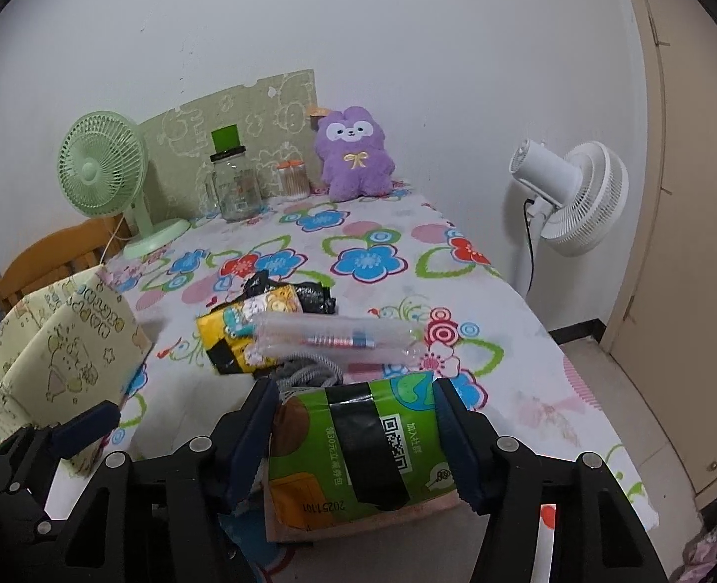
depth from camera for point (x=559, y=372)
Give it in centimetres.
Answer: 16.8 centimeters
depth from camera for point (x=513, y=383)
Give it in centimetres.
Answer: 17.0 centimeters
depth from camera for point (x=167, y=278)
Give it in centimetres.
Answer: 38.0 centimeters
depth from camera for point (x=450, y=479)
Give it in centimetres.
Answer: 8.9 centimeters
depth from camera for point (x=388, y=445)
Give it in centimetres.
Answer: 9.8 centimeters
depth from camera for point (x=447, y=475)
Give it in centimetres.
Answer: 8.9 centimeters
